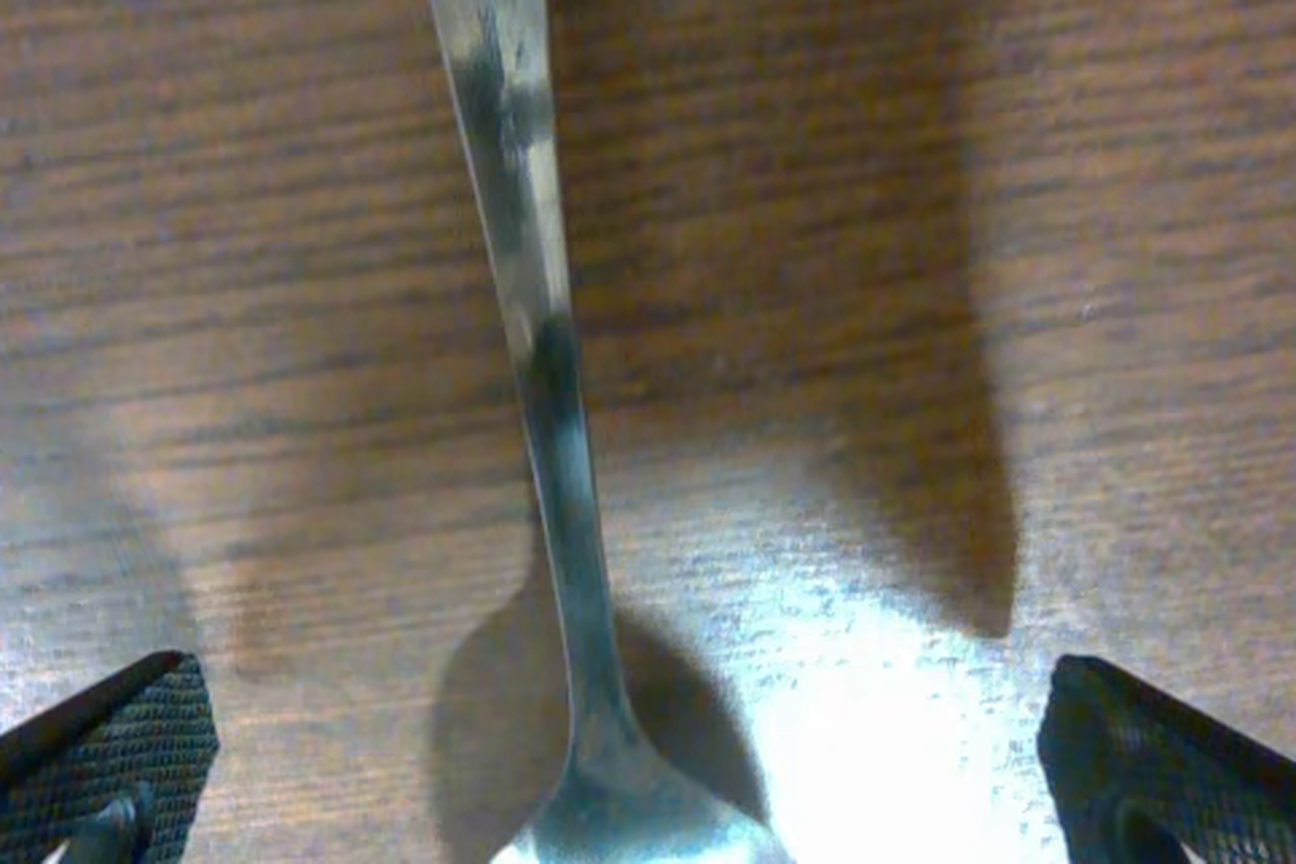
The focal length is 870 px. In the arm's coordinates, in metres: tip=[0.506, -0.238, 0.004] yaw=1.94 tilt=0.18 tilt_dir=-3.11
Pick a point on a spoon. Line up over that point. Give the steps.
Spoon: pixel (629, 811)
Spot straight below the gripper: (611, 655)
Gap right in the image ~ 0.001 m
Gap up in the image ~ -0.016 m
Image right, in the arm's axes = (cos(yaw), sin(yaw)) = (cos(1.94), sin(1.94)) = (-0.361, 0.933)
Image up, in the arm's axes = (-sin(yaw), cos(yaw)) = (-0.933, -0.361)
Move = gap right * image right + gap up * image up = 0.001 * (-0.361, 0.933) + (-0.016) * (-0.933, -0.361) = (0.015, 0.007) m
New position = tip + move = (0.506, -0.238) + (0.015, 0.007) = (0.521, -0.231) m
Length of the move = sqrt(0.015**2 + 0.007**2) = 0.017 m
Lined up before moving (within 0.02 m)? 0.017 < 0.02, so yes
